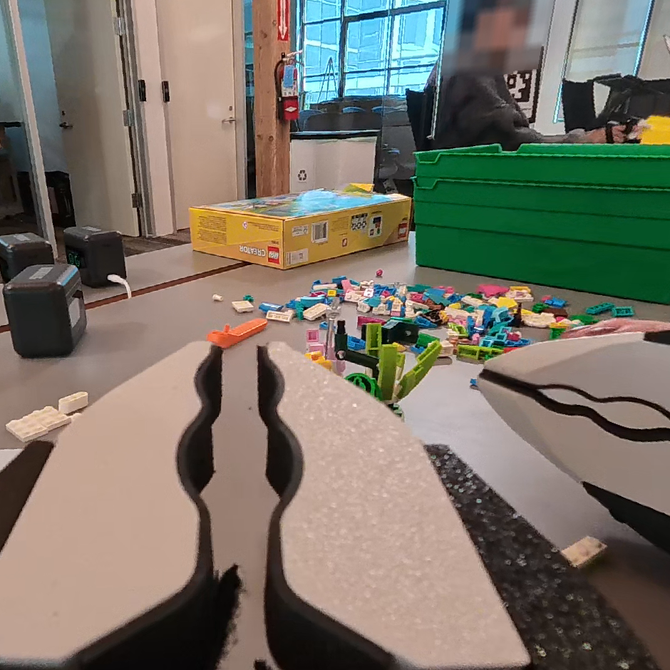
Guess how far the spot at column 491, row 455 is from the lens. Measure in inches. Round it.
About 13 inches

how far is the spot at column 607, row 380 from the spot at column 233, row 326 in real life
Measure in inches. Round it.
About 14 inches

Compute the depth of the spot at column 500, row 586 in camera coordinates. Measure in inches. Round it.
About 3 inches

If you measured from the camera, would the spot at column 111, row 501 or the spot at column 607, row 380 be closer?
The spot at column 111, row 501

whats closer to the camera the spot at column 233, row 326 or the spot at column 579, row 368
The spot at column 579, row 368

